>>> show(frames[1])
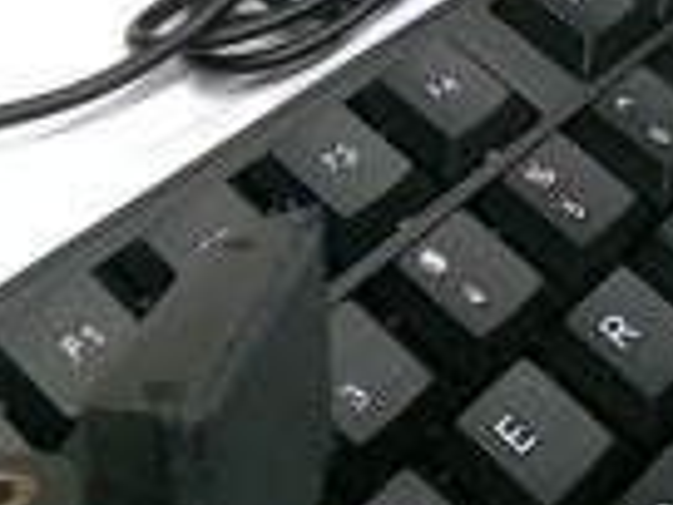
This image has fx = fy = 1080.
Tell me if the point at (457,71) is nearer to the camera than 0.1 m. Nope.
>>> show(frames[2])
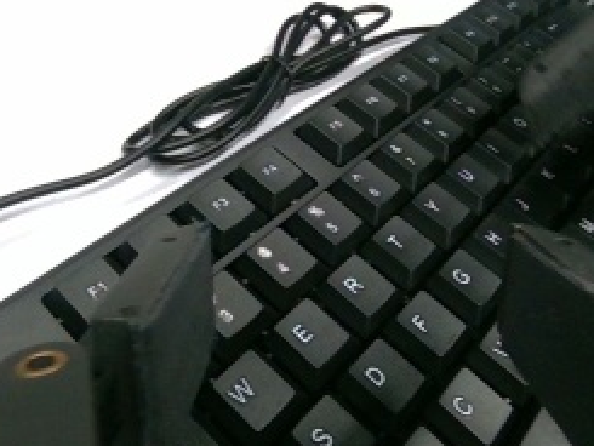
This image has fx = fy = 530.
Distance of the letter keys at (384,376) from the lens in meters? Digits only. 0.119
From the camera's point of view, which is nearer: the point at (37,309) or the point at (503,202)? point at (37,309)
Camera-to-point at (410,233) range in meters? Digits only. 0.145
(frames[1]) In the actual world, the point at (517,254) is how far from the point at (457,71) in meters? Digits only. 0.030
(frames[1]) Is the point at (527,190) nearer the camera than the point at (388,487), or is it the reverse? point at (388,487)
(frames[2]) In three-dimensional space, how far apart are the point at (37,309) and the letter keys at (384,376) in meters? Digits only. 0.080
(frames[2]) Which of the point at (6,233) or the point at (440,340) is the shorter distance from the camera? point at (440,340)
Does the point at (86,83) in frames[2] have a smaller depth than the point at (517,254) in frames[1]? Nope.
